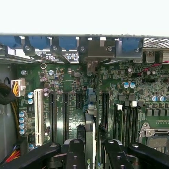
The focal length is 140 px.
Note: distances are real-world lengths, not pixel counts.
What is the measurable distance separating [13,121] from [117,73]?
177 millimetres

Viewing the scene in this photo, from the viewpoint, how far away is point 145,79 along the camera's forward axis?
0.216m

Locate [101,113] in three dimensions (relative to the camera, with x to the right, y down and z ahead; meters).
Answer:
(0.027, 0.046, 0.219)

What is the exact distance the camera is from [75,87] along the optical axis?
0.215m

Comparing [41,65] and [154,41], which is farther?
[41,65]

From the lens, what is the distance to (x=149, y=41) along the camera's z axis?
141 millimetres

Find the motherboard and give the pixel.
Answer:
(75, 88)

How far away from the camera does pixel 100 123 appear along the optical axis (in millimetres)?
219

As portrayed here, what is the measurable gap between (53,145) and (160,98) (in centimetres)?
18.1

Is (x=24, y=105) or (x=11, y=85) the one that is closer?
(x=11, y=85)

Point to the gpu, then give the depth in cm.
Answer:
(89, 140), 13.7 cm

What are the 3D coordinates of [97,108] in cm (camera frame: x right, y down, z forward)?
(1.4, 2.7, 15.6)

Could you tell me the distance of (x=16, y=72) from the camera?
0.214m

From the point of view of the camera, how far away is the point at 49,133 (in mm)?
218

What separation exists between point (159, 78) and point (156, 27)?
0.176 meters

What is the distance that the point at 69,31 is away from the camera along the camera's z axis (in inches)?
2.49

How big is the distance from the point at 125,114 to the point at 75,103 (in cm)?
8.0

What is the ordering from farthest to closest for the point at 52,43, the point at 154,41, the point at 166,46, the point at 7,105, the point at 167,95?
1. the point at 167,95
2. the point at 7,105
3. the point at 166,46
4. the point at 154,41
5. the point at 52,43

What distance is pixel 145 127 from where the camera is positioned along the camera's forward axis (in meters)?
0.224
